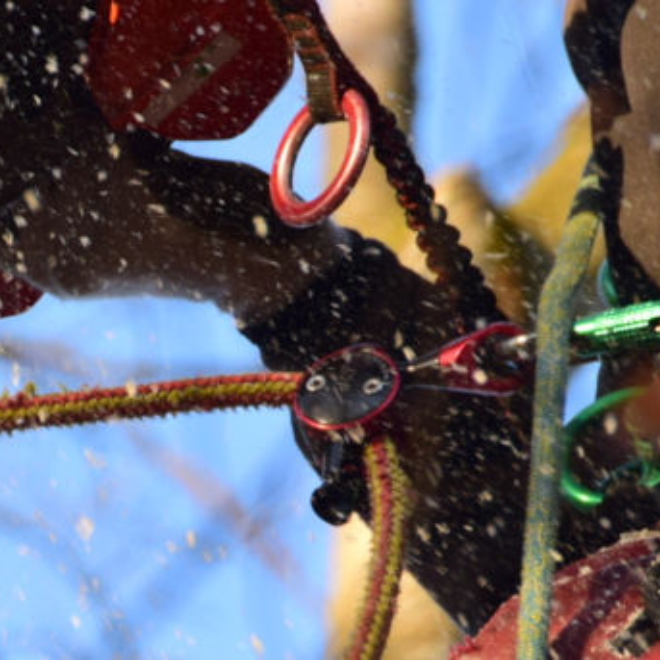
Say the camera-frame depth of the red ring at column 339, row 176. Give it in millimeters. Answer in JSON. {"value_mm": 1213}
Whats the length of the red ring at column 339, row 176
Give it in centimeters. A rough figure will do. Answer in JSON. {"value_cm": 8}
